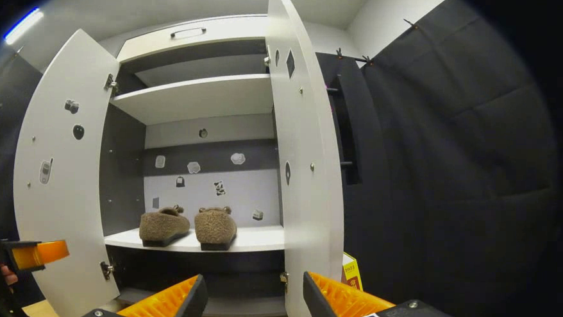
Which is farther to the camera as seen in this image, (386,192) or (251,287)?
(386,192)

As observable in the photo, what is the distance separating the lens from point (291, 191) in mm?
322

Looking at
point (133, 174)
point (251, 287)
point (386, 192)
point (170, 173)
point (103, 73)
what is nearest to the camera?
point (103, 73)

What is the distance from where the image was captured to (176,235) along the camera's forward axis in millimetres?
407

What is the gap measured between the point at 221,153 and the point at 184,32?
0.507 meters

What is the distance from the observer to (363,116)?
955 millimetres

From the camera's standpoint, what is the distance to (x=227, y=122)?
2.446 feet

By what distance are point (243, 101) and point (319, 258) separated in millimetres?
562

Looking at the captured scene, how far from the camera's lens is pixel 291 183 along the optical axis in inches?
12.59

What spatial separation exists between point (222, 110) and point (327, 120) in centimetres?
55.5

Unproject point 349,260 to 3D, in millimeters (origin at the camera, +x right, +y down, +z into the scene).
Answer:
(181, 278, 430)

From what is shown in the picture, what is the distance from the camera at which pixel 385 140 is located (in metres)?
0.945

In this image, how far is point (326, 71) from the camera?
1022mm

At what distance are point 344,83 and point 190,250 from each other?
108.4 centimetres

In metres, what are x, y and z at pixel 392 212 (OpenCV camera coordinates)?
(0.533, 0.268, 0.836)

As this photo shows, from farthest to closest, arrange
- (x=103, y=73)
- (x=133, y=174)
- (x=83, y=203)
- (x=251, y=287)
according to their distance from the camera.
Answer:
(x=133, y=174) → (x=251, y=287) → (x=103, y=73) → (x=83, y=203)

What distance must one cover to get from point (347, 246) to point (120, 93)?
1.085m

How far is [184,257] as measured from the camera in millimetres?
586

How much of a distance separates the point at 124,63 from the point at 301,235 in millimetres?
711

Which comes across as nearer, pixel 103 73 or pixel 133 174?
pixel 103 73

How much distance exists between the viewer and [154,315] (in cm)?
6.1

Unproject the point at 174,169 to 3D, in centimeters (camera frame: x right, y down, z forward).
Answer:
(-39.1, 4.0, 67.9)

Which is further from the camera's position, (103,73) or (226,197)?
(226,197)
